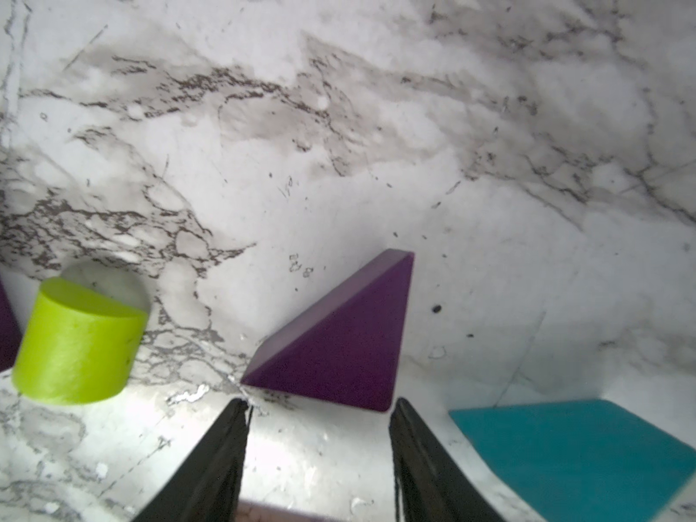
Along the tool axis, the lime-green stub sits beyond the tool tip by 0.3 inches.
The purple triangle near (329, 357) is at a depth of 3.5 inches.
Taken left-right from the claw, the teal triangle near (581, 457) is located 2.9 inches right.
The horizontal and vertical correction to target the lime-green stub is 3.0 inches left and 1.0 inches up.
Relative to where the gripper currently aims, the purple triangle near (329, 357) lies 0.1 inches right and 0.9 inches up.
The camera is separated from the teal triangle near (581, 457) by 3.3 inches.
